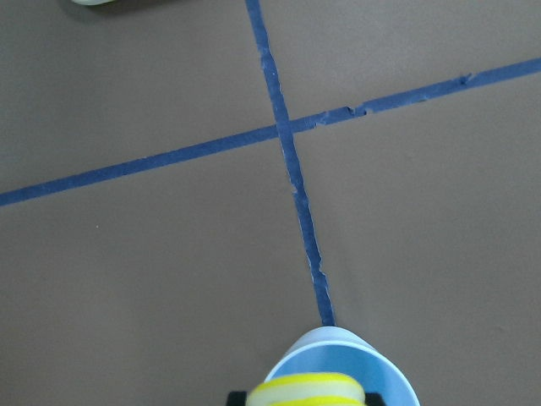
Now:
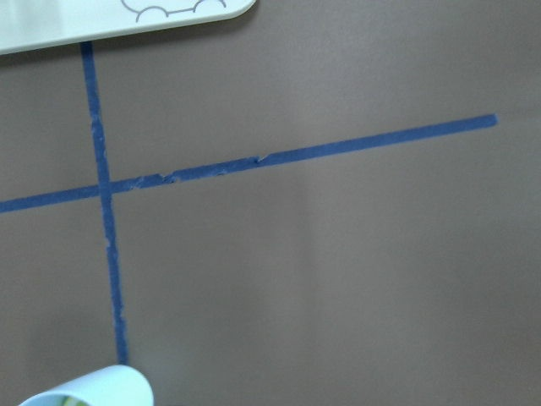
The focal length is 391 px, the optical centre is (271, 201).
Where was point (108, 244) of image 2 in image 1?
[295, 190]
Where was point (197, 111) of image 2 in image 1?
[383, 32]
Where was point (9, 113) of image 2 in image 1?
[165, 56]
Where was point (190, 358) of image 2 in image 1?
[409, 314]
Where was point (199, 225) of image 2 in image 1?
[401, 160]
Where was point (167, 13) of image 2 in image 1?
out of view
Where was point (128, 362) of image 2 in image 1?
[335, 323]
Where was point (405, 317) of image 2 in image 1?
out of view
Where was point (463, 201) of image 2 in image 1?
out of view
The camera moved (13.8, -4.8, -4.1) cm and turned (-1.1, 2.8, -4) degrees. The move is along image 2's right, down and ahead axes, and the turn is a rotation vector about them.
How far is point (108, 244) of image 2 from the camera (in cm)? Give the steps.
Match in image 1: (295, 190)
Lens distortion: small
Without the rotation = (295, 190) rotated by (1.1, -2.8, 4) degrees = (277, 184)
Disparity in x = 277 - 108 = 169 px
Pixels from centre = 277 - 271 = 6 px
Depth = (focal length · move right - pixels from centre · move ahead) / disparity = (391 · 13.8 - 6 · (-4.1)) / 169 = (5395.8 - (-24.6)) / 169 = 5420.4 / 169 = 32.1 cm
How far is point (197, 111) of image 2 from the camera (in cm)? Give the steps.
Match in image 1: (383, 32)
Lens distortion: small
Without the rotation = (383, 32) rotated by (1.1, -2.8, 4) degrees = (375, 33)
Disparity in x = 375 - 197 = 178 px
Pixels from centre = 375 - 271 = 104 px
Depth = (focal length · move right - pixels from centre · move ahead) / disparity = (391 · 13.8 - 104 · (-4.1)) / 178 = (5395.8 - (-426.4)) / 178 = 5822.2 / 178 = 32.7 cm
